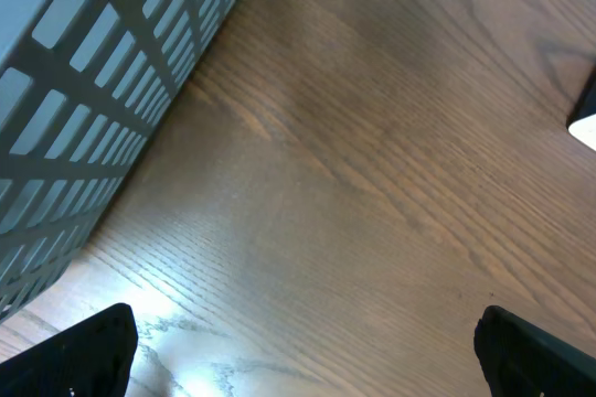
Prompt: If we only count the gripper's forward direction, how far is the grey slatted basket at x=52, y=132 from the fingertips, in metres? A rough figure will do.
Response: 0.07 m or so.

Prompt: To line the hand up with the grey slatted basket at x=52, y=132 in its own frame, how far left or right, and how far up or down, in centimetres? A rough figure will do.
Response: Shift 10 cm to the left and 3 cm up.

